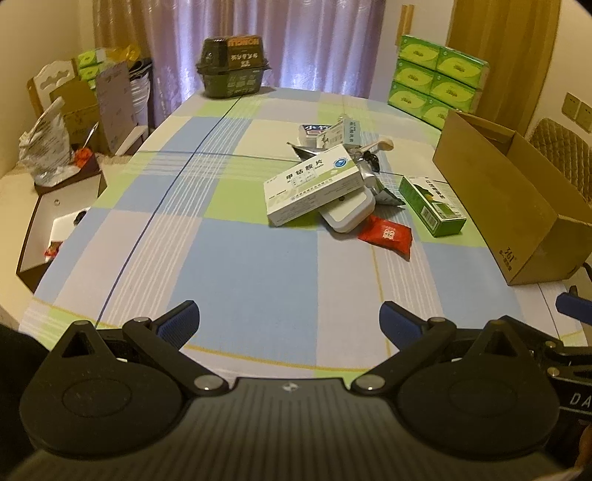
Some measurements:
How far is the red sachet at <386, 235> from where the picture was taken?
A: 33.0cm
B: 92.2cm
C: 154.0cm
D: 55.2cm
A: 33.0cm
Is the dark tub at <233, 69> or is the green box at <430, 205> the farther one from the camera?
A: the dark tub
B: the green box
A: the dark tub
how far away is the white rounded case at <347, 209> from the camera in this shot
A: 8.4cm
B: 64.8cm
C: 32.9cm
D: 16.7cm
C: 32.9cm
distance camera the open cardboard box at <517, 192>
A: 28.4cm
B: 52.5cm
A: 28.4cm
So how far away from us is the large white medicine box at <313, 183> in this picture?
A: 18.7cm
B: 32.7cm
B: 32.7cm
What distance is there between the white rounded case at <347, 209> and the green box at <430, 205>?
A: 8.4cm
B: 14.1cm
B: 14.1cm
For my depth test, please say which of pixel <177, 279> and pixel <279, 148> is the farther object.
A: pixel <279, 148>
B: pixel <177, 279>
A: pixel <279, 148>
